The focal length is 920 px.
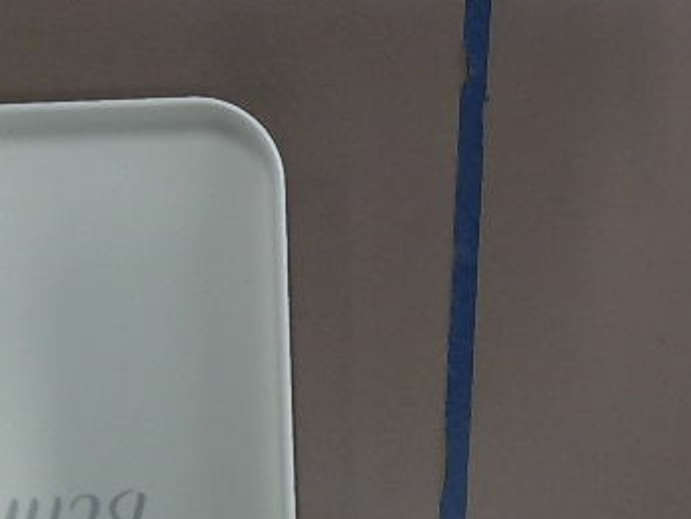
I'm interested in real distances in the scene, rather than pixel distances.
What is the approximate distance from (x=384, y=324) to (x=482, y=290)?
0.132 ft

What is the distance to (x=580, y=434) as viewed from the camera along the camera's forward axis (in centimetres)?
35.9

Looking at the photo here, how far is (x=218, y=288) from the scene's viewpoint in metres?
0.36

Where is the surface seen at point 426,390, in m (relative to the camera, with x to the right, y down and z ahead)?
(0.032, 0.051, 0.360)

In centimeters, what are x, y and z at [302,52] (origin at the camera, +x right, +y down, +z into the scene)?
(-1.7, -8.1, 36.0)

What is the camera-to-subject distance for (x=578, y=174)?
1.169 feet

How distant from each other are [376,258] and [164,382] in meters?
0.09

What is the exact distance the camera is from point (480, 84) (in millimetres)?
357

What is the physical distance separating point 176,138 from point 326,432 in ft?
0.42

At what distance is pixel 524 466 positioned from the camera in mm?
360

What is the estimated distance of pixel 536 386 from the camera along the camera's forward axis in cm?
35.9

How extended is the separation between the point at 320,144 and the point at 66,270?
0.11 meters

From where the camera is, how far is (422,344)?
0.36 m

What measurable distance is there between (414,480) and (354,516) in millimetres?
27

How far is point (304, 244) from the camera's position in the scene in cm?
36.1

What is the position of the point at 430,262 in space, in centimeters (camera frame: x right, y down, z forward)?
(3.3, 0.1, 35.9)

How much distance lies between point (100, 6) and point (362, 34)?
0.337 ft

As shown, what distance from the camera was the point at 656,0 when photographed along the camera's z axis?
0.35m
